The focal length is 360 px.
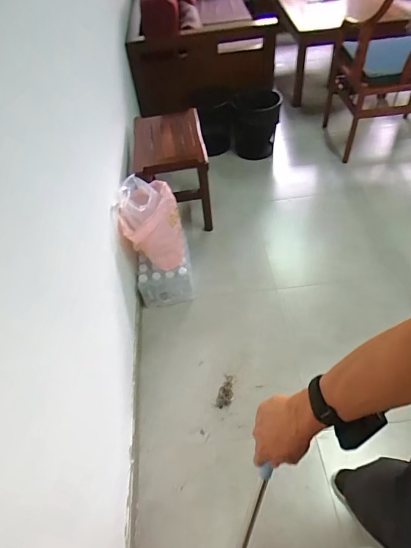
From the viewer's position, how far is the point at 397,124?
2.048 metres

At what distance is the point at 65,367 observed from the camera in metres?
1.241

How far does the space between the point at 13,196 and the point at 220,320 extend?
3.100 feet

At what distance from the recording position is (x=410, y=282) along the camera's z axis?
1.511 meters

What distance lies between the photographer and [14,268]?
1.317 m

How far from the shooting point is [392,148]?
2.166m

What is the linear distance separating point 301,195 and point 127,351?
123.4 cm

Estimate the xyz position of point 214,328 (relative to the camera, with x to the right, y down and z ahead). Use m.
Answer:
(0.037, 0.231, 1.527)

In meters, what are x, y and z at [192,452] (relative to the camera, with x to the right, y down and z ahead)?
(-0.042, 0.592, 1.189)

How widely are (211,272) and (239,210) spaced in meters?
0.437

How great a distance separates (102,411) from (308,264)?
1.105 m

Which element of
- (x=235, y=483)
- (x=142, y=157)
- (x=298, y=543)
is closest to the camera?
(x=298, y=543)

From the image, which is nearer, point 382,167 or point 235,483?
point 235,483

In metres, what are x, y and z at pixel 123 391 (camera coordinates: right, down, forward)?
(-0.292, 0.416, 1.271)

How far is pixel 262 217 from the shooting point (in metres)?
1.918

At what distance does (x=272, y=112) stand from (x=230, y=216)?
60.6cm

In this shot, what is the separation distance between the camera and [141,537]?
1021 mm

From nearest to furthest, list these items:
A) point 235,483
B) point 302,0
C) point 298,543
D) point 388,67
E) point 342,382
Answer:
1. point 342,382
2. point 298,543
3. point 235,483
4. point 388,67
5. point 302,0

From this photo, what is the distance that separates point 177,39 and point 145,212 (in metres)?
1.055

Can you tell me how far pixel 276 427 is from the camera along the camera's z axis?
1.687 feet

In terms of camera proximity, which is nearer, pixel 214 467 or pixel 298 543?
pixel 298 543

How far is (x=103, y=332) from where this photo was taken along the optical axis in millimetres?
1362

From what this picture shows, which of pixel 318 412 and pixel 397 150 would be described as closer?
pixel 318 412
